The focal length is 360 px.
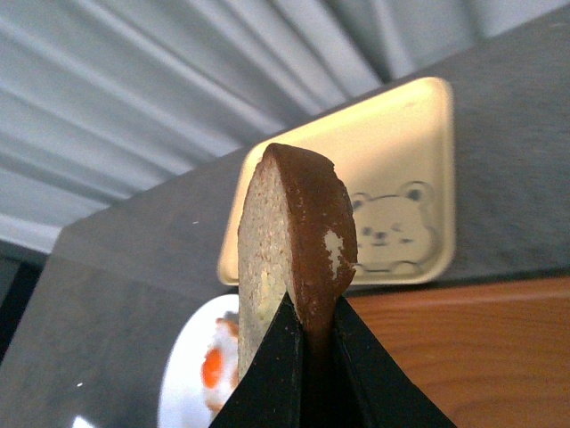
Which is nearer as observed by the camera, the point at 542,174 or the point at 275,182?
the point at 275,182

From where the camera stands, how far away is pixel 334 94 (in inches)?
18.02

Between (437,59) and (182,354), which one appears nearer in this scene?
(437,59)

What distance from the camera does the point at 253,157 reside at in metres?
0.55

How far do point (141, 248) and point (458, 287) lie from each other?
0.62 metres

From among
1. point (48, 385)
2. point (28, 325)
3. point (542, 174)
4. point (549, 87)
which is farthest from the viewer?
point (28, 325)

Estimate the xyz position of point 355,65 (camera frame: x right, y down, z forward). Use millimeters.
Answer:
(82, -177, 410)

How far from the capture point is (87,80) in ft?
1.69

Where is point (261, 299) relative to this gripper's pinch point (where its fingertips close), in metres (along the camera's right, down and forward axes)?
(-0.016, 0.006, 0.024)

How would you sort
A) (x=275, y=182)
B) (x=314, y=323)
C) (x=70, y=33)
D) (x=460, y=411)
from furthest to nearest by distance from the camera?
(x=70, y=33) → (x=460, y=411) → (x=275, y=182) → (x=314, y=323)

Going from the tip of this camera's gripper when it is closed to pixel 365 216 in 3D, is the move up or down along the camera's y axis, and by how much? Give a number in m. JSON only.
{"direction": "up", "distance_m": 0.025}

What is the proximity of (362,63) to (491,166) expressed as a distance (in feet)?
0.64

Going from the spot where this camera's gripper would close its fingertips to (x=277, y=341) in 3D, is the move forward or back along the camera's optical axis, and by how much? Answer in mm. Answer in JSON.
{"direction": "back", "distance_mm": 26}

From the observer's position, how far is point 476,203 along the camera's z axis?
0.29 meters

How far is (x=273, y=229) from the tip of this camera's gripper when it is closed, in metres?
0.02

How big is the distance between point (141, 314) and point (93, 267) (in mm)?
339

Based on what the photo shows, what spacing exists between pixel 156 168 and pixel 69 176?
0.806 ft

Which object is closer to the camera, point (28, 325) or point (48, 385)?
point (48, 385)

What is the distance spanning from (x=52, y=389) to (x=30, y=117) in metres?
0.55

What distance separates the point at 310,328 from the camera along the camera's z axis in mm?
80

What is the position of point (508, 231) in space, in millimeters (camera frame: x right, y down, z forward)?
(169, 10, 266)

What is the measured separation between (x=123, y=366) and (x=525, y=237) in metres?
0.60

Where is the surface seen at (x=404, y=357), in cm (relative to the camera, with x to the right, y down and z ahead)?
(9.5, 11.0, 28.0)

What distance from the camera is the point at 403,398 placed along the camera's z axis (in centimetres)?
6.2

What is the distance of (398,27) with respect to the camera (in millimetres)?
367

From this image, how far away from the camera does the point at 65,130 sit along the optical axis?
0.64m

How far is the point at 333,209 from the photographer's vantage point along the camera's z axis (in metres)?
0.09
